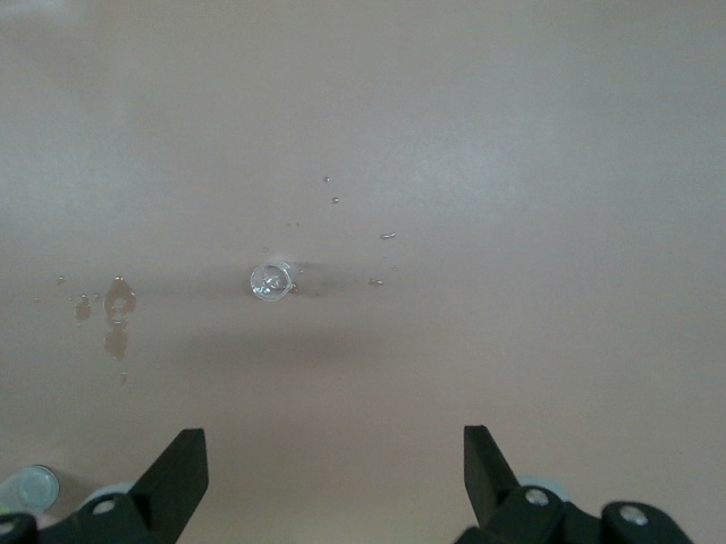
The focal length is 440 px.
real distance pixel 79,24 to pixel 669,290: 35.3 inches.
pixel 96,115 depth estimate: 23.9 inches.
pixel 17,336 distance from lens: 25.7 inches.
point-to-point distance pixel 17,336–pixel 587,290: 33.0 inches.
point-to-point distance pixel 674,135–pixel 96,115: 31.2 inches.
